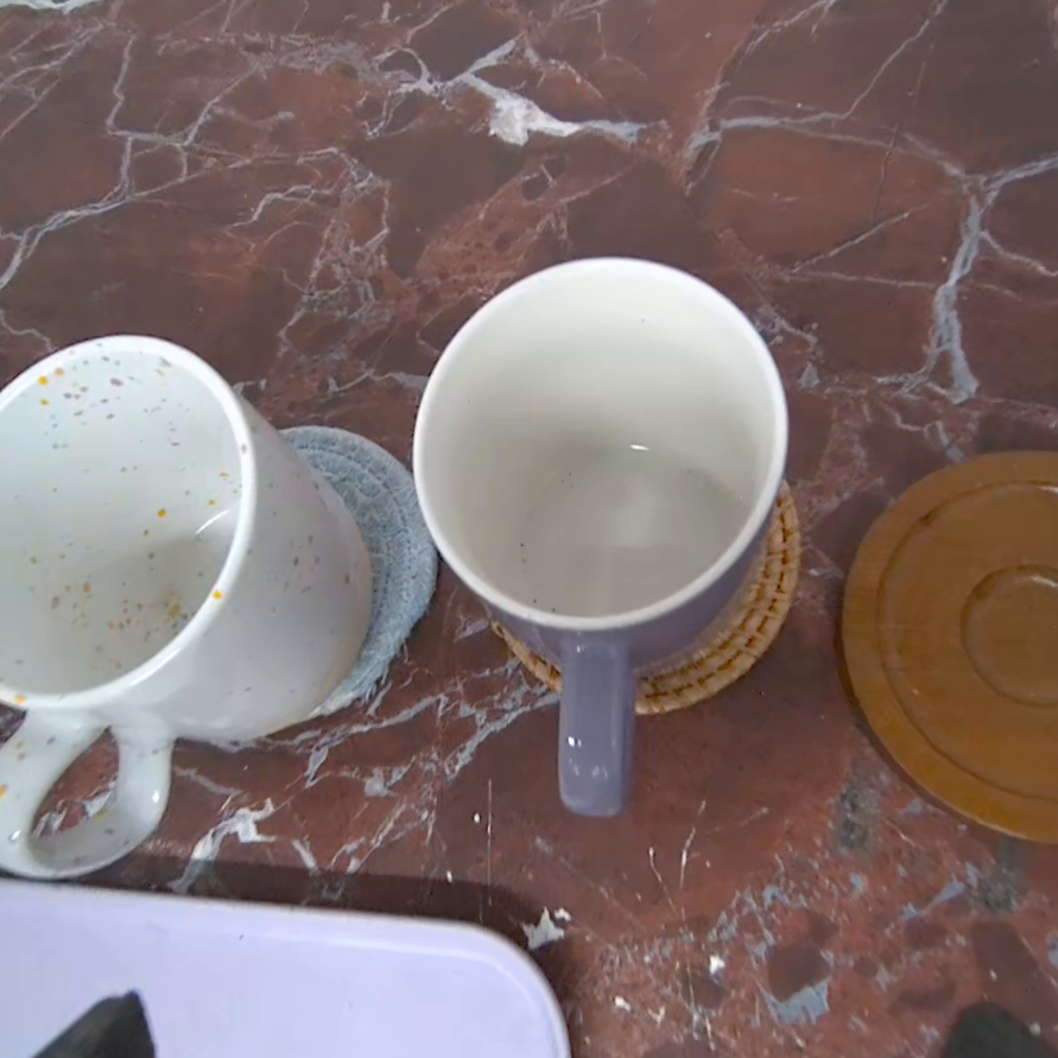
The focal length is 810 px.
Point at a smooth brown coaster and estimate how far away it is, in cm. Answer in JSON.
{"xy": [1052, 645], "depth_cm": 23.4}
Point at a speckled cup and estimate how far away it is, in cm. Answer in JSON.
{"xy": [150, 581], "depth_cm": 28.0}
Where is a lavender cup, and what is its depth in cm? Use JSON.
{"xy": [593, 506], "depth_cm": 27.6}
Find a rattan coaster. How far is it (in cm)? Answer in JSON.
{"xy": [664, 695], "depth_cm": 25.4}
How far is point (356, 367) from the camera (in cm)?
31.6
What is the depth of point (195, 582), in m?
0.297
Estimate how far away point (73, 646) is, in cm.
23.5
